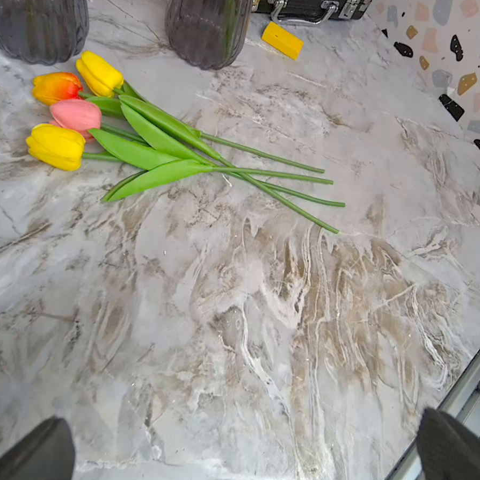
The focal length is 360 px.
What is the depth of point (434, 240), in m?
0.485
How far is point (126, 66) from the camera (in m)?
0.411
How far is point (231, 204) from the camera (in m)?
0.383
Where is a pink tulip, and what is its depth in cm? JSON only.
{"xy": [75, 113], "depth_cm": 32.0}
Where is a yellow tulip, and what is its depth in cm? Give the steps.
Position in the image: (53, 144)
Edges: (50, 164), (59, 127)
Span in the image = √((59 − 50)² + (164 − 127)²) = 38 px
Physical span ≈ 3.1 cm
Distance = focal length × physical span / span in the image = 360 × 3.1 / 38 = 29.4 cm
